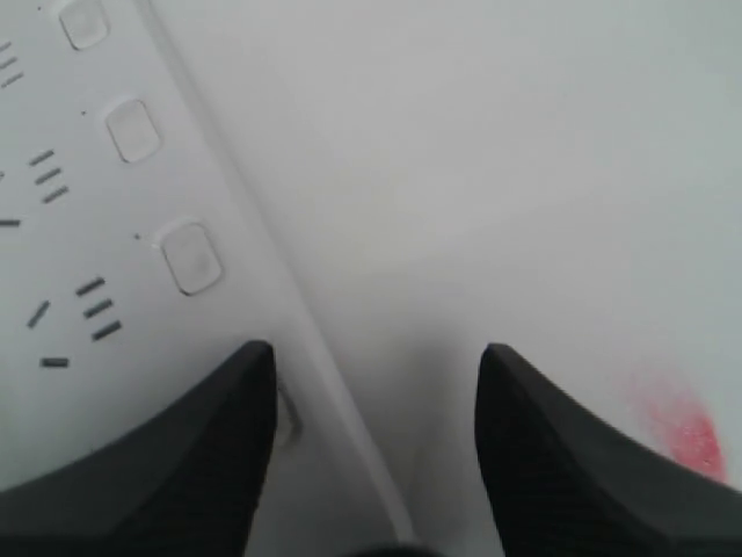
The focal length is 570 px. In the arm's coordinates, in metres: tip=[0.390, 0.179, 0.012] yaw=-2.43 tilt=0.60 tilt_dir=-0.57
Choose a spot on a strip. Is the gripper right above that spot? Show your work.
Strip: at (109, 330)
Where the gripper would land: (391, 408)
Offset right in the picture ≈ -0.064 m
Offset up in the picture ≈ 0.017 m
Picture right, in the arm's axes = (cos(yaw), sin(yaw)) = (cos(-2.43), sin(-2.43)) = (-0.757, -0.653)
Picture up, in the arm's axes = (-sin(yaw), cos(yaw)) = (0.653, -0.757)
Move = offset right * picture right + offset up * picture up = -0.064 * (-0.757, -0.653) + 0.017 * (0.653, -0.757) = (0.060, 0.029) m
Goal = tip + move = (0.390, 0.179) + (0.060, 0.029) = (0.450, 0.208) m
Length of the move = sqrt(0.060^2 + 0.029^2) = 0.067 m
Lined up (within 0.02 m)? 0.067 >= 0.02, so no
